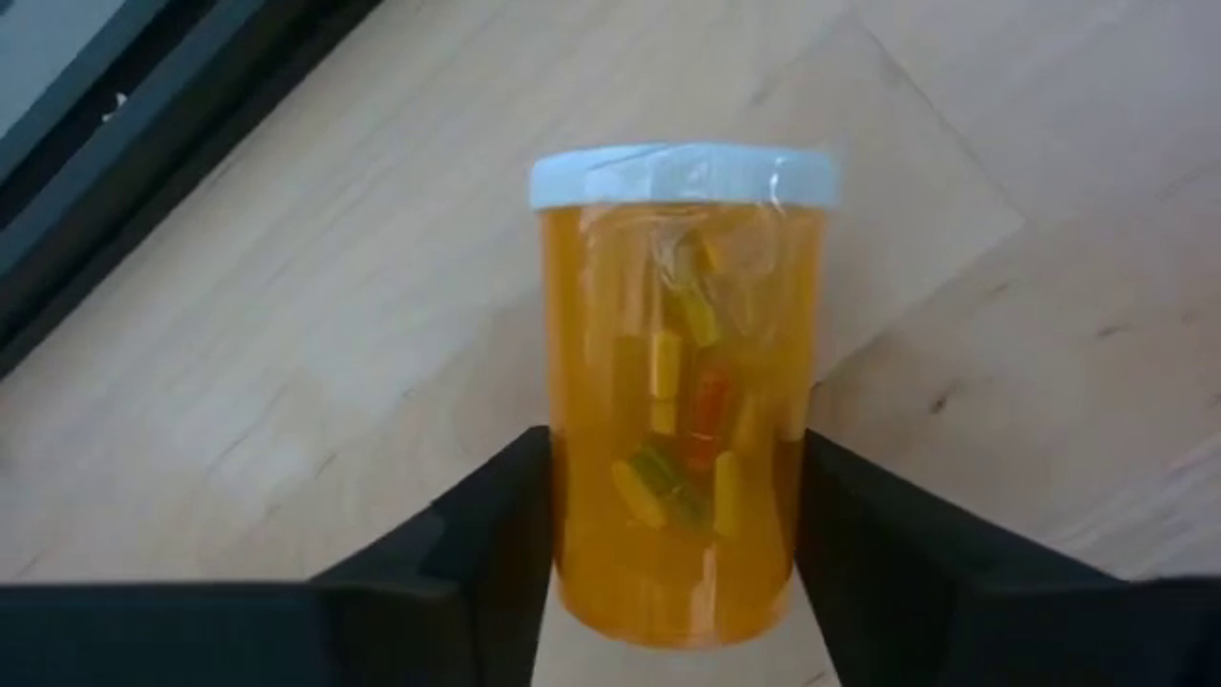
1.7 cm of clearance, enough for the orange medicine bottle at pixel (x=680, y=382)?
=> no
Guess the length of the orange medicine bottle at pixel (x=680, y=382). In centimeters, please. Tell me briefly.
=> 6.7 cm, roughly.
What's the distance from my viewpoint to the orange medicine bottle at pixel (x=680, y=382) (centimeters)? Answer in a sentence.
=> It's about 8.0 cm away.
